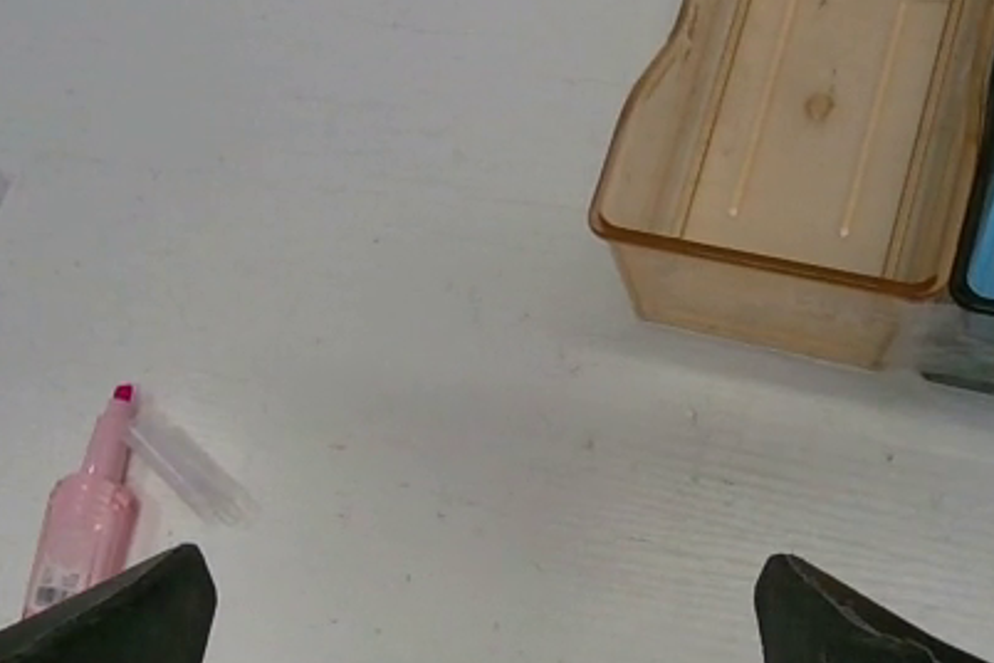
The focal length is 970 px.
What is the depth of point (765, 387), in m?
0.273
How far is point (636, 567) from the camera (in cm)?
27.0
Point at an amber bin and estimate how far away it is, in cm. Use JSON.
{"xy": [794, 152], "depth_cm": 28.5}
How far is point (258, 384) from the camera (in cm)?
30.8
